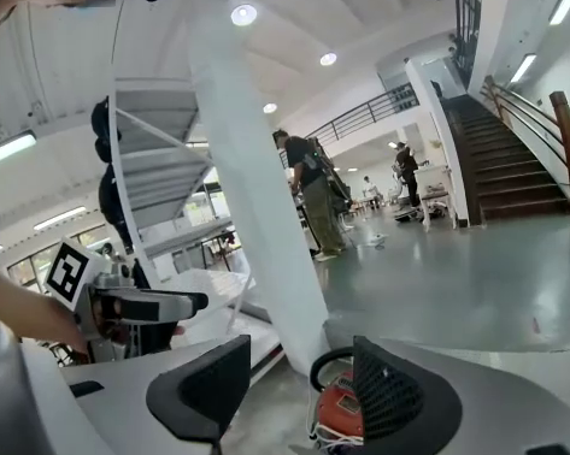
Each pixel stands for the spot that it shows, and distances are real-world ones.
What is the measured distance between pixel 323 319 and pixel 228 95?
4.064 ft

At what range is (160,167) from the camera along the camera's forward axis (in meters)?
0.92

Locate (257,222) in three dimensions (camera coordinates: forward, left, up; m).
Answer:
(0.764, 0.116, 0.024)

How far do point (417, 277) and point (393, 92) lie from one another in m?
6.62

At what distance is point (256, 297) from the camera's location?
150.8cm

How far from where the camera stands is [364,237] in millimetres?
2577

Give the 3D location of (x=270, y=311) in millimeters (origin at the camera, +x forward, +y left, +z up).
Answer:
(886, 79, -436)

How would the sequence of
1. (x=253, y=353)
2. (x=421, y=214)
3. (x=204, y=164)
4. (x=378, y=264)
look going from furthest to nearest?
(x=421, y=214) > (x=378, y=264) > (x=204, y=164) > (x=253, y=353)

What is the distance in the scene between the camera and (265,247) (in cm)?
77.4

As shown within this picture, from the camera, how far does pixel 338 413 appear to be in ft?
0.97

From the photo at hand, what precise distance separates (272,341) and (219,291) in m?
0.48

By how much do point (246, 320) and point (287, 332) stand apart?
72.8 cm

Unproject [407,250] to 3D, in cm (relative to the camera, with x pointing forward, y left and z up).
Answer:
(151.4, -117.0, -20.1)

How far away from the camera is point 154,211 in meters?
1.61

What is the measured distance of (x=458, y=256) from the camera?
1030mm

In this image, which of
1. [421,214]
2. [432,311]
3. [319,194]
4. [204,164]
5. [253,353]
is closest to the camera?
[432,311]

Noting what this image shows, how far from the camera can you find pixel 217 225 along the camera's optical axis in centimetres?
96.9

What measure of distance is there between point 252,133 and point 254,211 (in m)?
0.37

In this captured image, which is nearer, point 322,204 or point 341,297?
point 341,297

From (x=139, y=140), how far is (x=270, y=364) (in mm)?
1747

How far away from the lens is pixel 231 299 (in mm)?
894

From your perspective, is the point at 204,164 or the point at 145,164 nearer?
the point at 145,164

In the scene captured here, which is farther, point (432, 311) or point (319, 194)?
point (319, 194)
